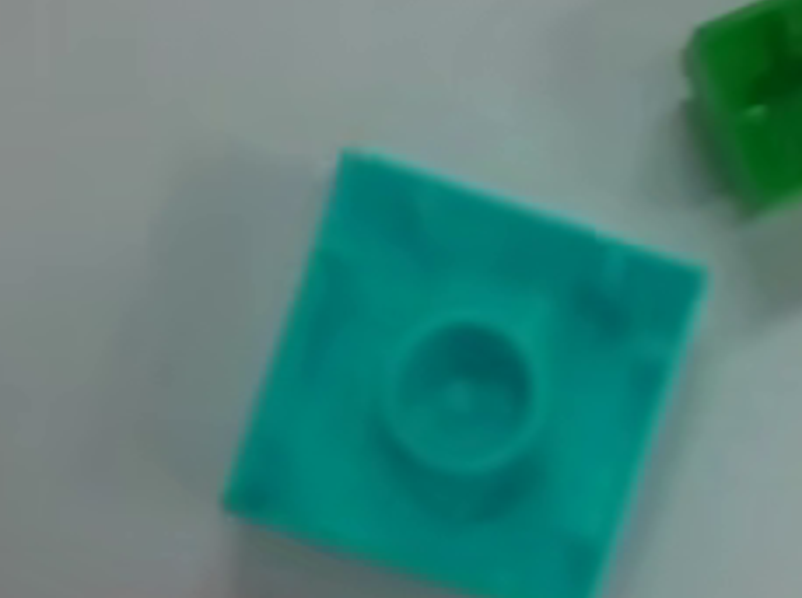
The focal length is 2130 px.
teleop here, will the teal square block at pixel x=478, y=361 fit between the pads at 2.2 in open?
yep
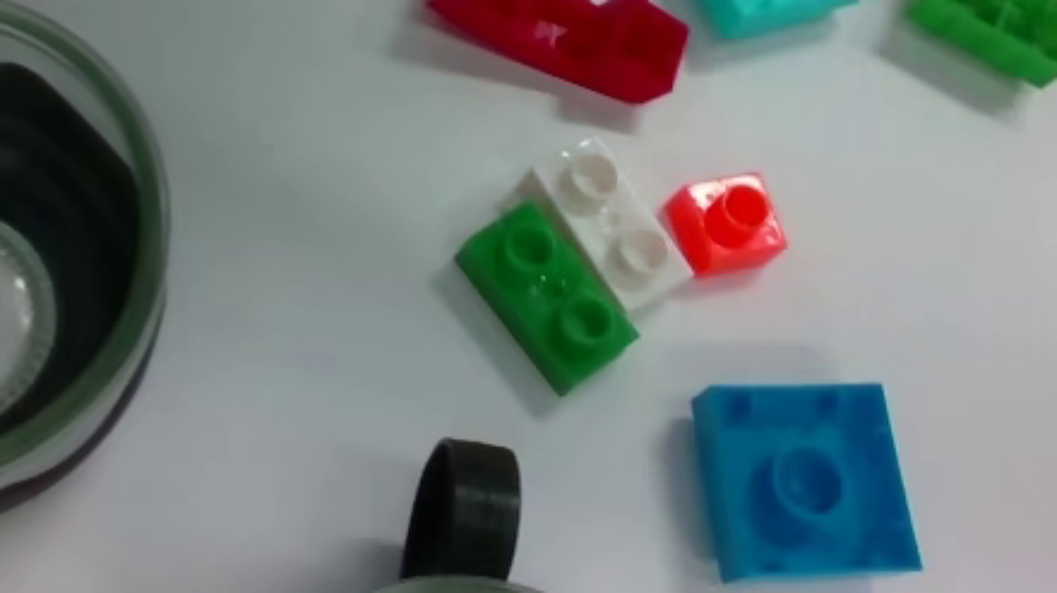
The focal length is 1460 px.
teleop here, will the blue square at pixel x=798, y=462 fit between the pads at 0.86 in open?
nope
